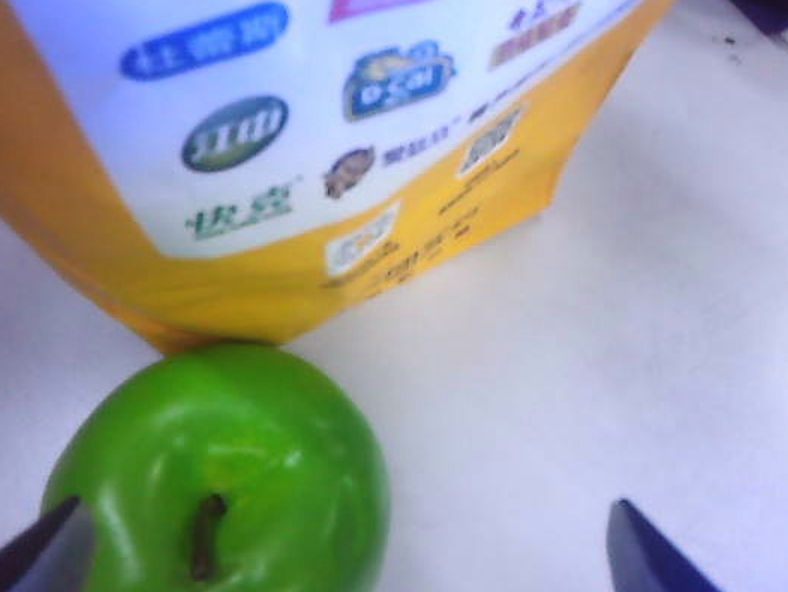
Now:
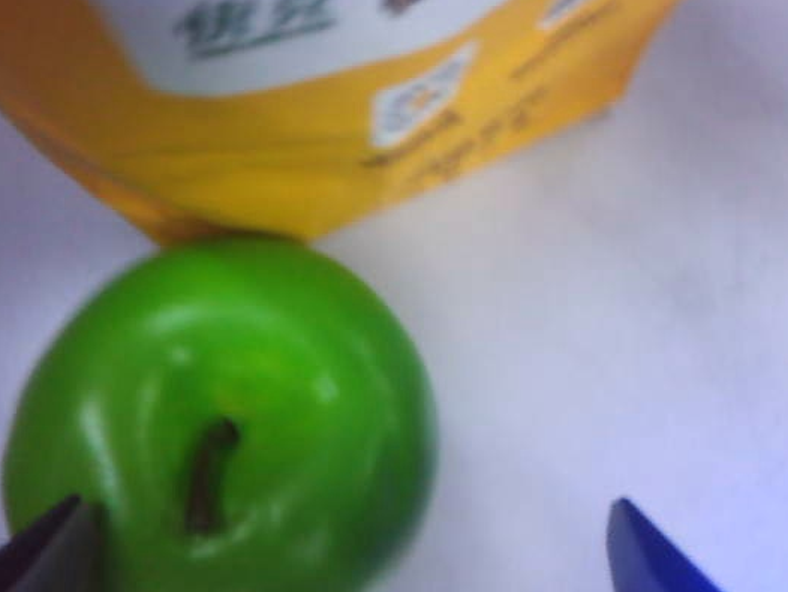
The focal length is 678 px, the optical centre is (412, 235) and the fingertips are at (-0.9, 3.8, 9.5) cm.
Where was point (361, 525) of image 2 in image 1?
[328, 568]
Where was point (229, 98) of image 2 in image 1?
[221, 257]
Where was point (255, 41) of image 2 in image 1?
[239, 225]
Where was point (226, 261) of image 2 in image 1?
[218, 366]
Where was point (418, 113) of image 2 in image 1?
[361, 250]
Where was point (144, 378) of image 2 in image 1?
[150, 463]
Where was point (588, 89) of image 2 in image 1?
[521, 198]
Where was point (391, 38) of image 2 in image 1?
[334, 211]
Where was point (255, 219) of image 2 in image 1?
[238, 329]
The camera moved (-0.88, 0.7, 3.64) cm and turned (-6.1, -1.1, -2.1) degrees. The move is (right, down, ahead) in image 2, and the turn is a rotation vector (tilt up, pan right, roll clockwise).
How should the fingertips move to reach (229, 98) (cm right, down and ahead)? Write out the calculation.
Same point in image 1: (221, 257)
Lens distortion: small
Corrected for the turn = (221, 257) rotated by (6.1, 1.1, 2.1) degrees = (235, 178)
Parallax in y = 178 - 98 = 80 px
Pixels from centre = 178 - 235 = -57 px
Depth = (focal length · move down - pixels from centre · move ahead) / parallax = (678 · 0.7 - (-57) · 3.64) / 80 = (474.6 - (-207.48)) / 80 = 682.08 / 80 = 8.5 cm
Right of the camera = (x - centre x) · depth / focal length = (229 - 412) · 8.5 / 678 = -2.3 cm
Down from the camera = (y - centre y) · depth / focal length = (98 - 235) · 8.5 / 678 = -1.7 cm
From the fingertips = (right, down, depth) - fingertips = (-2.3, -1.7, 8.5) - (-0.9, 3.8, 9.5) = (-1.4, -5.5, -1.0) cm
Between the fingers? no
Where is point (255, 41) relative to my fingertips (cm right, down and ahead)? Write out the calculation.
Same point in image 1: (239, 225)
Lens distortion: small
Corrected for the turn = (239, 225) rotated by (6.1, 1.1, 2.1) degrees = (253, 147)
Parallax in y = 147 - 41 = 106 px
Pixels from centre = 147 - 235 = -88 px
Depth = (focal length · move down - pixels from centre · move ahead) / parallax = (678 · 0.7 - (-88) · 3.64) / 106 = (474.6 - (-320.32)) / 106 = 794.92 / 106 = 7.5 cm
Right of the camera = (x - centre x) · depth / focal length = (255 - 412) · 7.5 / 678 = -1.7 cm
Down from the camera = (y - centre y) · depth / focal length = (41 - 235) · 7.5 / 678 = -2.1 cm
From the fingertips = (right, down, depth) - fingertips = (-1.7, -2.1, 7.5) - (-0.9, 3.8, 9.5) = (-0.8, -5.9, -2.0) cm
Between the fingers? no
